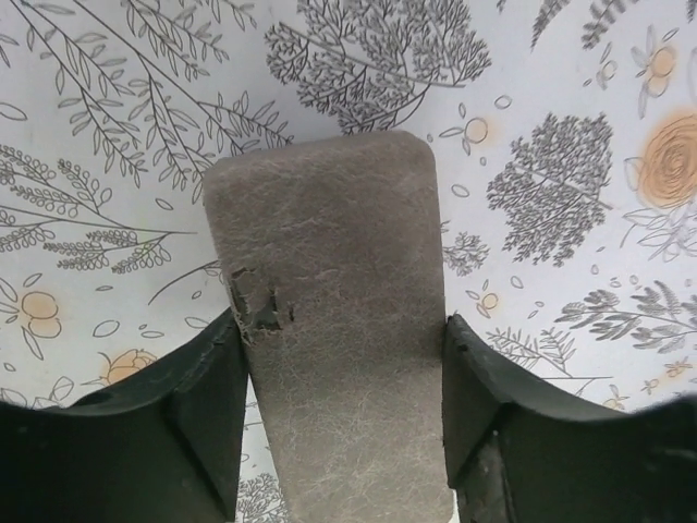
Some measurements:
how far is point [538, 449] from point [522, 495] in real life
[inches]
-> 0.5 in
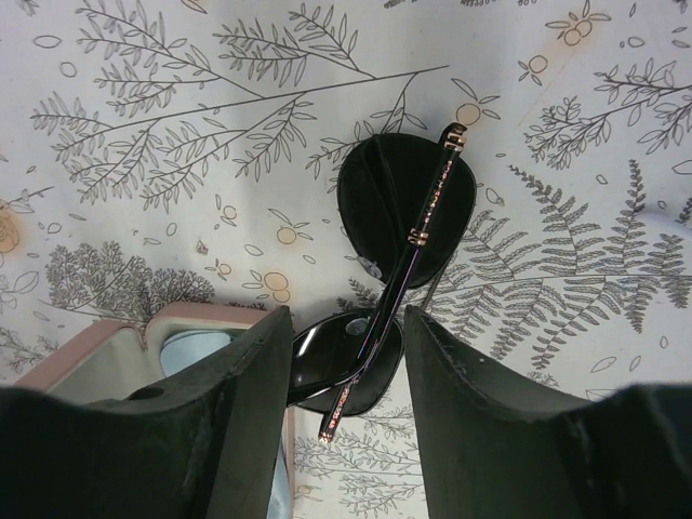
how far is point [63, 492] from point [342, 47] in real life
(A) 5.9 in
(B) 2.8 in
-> (A)
